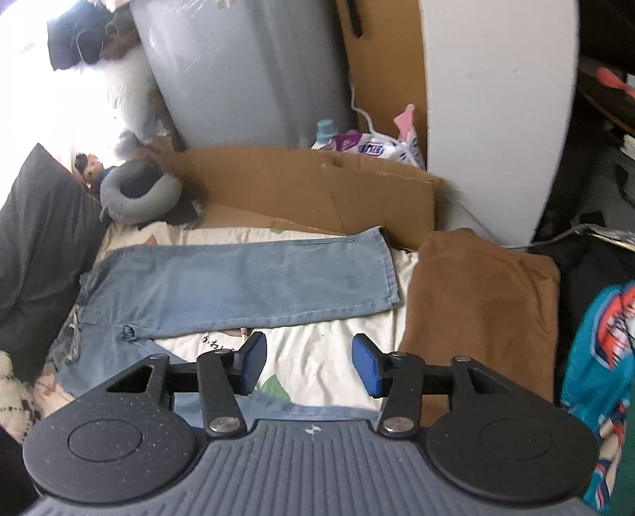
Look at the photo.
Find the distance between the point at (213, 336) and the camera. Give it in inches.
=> 24.9 inches
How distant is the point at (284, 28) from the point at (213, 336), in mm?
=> 704 millimetres
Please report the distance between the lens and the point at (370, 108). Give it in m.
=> 0.707 metres
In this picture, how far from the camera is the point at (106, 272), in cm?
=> 80.2 centimetres
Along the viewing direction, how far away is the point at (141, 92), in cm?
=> 66.3 centimetres
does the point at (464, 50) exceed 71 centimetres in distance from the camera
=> No
